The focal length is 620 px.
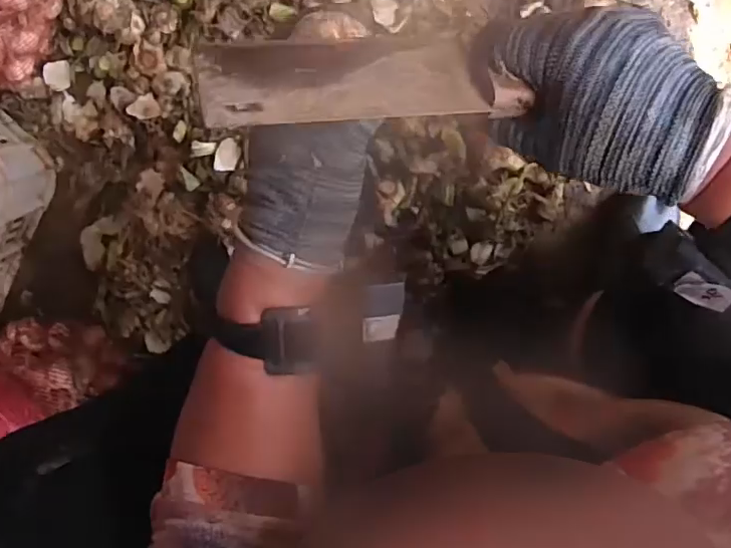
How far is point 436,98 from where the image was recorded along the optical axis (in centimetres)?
26.9

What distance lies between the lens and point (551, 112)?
0.266 m

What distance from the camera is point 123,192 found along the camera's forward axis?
0.669m

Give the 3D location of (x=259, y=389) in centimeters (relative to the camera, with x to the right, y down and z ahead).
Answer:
(-5.5, 6.1, 31.5)

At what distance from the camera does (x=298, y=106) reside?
0.252 metres

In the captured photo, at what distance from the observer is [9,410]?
613 mm

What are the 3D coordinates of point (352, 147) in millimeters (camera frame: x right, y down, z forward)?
(-6, -61, 296)

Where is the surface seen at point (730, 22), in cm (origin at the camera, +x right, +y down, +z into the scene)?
(41.1, -27.2, 56.4)

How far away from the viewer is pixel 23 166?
0.645 metres

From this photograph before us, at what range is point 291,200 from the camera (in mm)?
301

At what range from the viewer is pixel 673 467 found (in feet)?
0.760

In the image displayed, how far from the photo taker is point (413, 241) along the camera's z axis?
2.042ft
